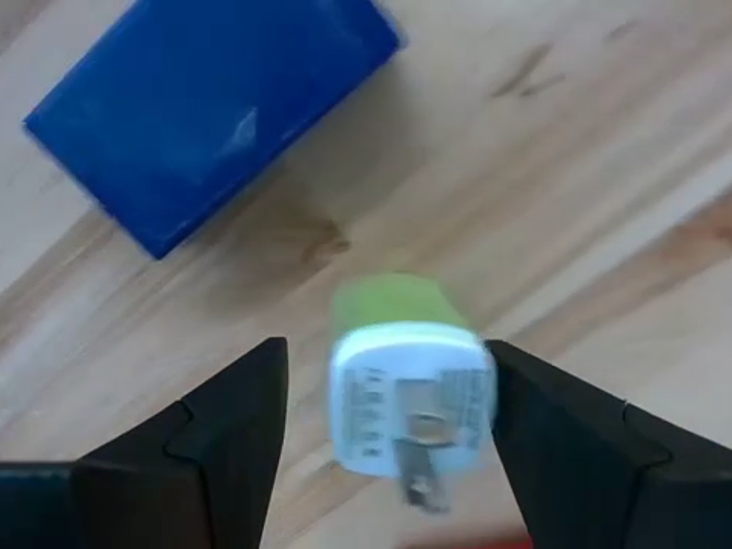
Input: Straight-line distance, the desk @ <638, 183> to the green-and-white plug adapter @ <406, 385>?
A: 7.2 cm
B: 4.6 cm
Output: A
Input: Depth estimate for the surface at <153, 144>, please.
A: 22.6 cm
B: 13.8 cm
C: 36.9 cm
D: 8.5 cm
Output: D
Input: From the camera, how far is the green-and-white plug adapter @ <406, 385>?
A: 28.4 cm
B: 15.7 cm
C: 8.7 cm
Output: C
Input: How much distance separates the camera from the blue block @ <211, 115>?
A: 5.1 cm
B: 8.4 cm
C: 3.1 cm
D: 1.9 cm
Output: B
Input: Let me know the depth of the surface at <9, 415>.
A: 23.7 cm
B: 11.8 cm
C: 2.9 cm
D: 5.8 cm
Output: B
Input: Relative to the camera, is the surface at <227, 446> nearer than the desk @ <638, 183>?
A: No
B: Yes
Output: B
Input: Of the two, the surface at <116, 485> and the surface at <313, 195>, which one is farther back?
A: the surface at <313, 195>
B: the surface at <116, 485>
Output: A
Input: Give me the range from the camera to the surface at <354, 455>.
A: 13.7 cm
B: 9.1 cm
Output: B
